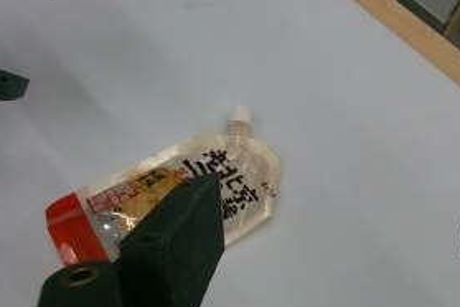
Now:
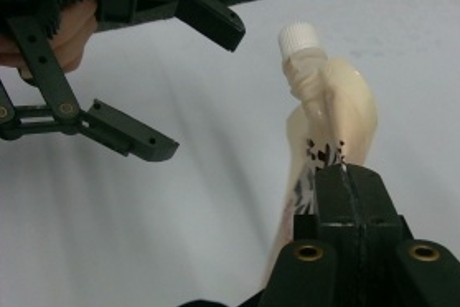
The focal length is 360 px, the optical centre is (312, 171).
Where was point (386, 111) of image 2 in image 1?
[222, 54]
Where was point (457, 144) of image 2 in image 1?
[285, 75]
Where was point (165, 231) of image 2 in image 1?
[13, 184]
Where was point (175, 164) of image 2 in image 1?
[12, 123]
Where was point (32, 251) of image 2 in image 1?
out of view
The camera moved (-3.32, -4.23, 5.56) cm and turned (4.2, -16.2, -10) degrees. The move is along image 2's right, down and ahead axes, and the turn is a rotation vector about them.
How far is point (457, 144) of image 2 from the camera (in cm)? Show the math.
Same point in image 1: (285, 75)
Lens distortion: small
Without the rotation = (285, 75) rotated by (-4.2, 16.2, 10) degrees = (402, 107)
Parallax in x = 402 - 457 = -55 px
Pixels from centre = 402 - 312 = 90 px
Depth = (focal length * move right - pixels from centre * move ahead) / parallax = (360 * (-3.32) - 90 * 5.56) / (-55) = (-1195.2 - 500.4) / (-55) = -1695.6 / (-55) = 30.8 cm
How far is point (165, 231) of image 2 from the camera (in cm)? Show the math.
Same point in image 1: (13, 184)
Lens distortion: small
Without the rotation = (13, 184) rotated by (-4.2, 16.2, 10) degrees = (155, 170)
Parallax in y = 170 - 231 = -61 px
Pixels from centre = 170 - 171 = -1 px
Depth = (focal length * move down - pixels from centre * move ahead) / parallax = (360 * (-4.23) - (-1) * 5.56) / (-61) = (-1522.8 - (-5.56)) / (-61) = -1517.24 / (-61) = 24.9 cm
